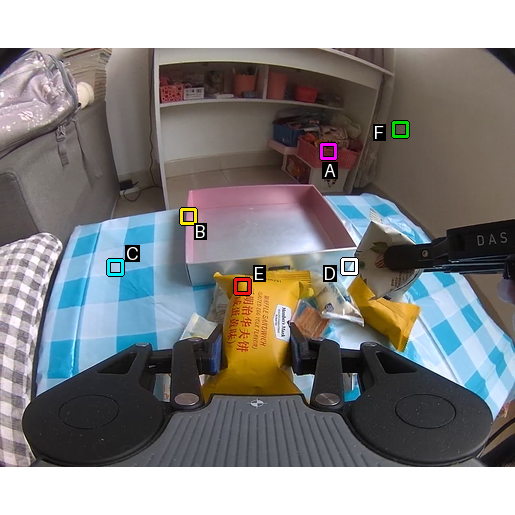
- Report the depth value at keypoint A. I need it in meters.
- About 1.011 m
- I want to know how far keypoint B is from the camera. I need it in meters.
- About 0.374 m
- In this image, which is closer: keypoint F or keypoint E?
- Keypoint E
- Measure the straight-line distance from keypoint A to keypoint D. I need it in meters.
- About 0.868 m
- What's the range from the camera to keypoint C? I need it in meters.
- About 0.337 m
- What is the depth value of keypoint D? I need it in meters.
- About 0.374 m
